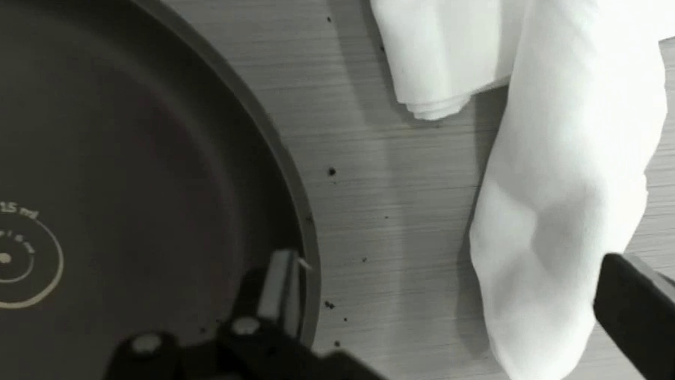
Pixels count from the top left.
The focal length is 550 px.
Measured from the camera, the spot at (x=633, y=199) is 25 cm away.
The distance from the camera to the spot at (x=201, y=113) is 26 cm.
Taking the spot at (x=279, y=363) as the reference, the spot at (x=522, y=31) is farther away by 15 cm.
